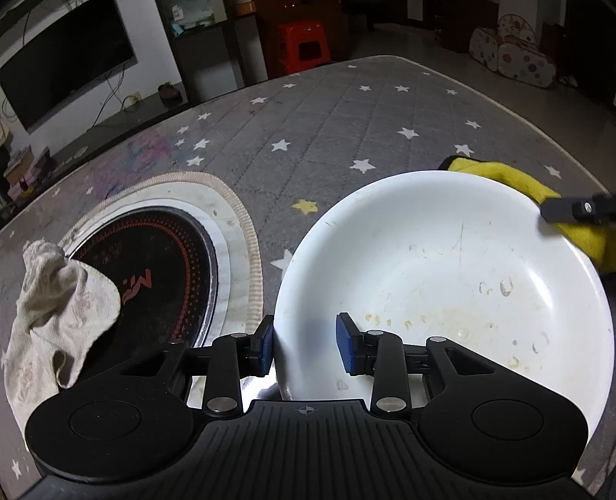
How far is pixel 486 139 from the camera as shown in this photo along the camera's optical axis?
0.281 meters

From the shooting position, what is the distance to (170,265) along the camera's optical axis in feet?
0.754

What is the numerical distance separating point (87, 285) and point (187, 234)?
0.405ft

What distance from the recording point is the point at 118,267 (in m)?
0.237

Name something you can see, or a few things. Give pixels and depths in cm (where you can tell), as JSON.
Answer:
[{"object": "white bowl", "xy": [443, 277], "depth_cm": 17.6}, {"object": "grey rag", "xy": [58, 312]}, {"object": "round black cooktop", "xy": [154, 281], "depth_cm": 22.2}, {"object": "star-patterned desk", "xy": [327, 127], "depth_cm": 31.8}]

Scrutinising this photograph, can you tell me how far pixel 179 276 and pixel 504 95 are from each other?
271.8 cm

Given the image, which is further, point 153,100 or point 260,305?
point 153,100

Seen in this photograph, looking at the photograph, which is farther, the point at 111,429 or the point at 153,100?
the point at 153,100

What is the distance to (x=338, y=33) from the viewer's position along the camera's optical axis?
1846mm

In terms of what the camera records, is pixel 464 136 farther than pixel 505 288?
Yes

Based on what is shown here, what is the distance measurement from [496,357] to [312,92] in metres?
0.408

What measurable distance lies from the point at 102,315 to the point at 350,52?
3.053 m

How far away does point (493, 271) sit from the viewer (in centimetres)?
17.0

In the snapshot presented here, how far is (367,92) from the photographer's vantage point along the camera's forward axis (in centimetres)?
37.2

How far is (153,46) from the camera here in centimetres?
138.3

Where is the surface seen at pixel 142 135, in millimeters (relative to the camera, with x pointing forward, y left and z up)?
(400, 278, 199)

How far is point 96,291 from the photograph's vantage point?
0.722ft

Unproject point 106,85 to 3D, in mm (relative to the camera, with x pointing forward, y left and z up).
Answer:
(1411, 1419, 1188)
